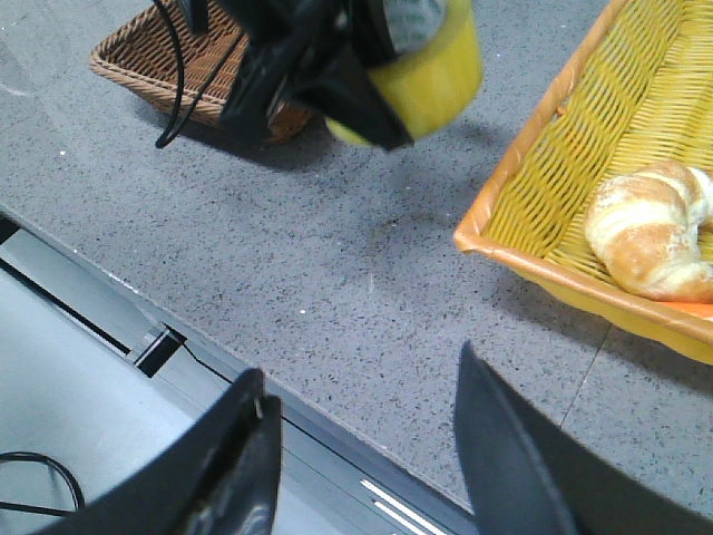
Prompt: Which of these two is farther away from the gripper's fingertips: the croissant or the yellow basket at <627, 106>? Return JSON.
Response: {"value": "yellow basket"}

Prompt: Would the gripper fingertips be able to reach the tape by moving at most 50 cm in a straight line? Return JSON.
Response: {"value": true}

